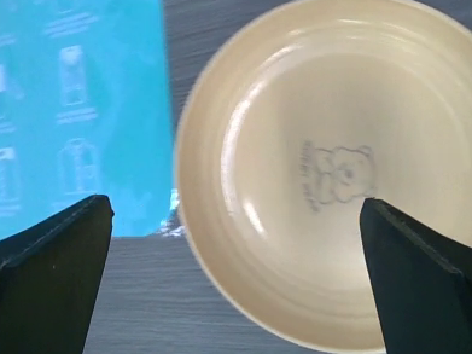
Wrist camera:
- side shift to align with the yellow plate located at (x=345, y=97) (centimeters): right by 6.3
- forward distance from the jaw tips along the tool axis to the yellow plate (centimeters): 11.8
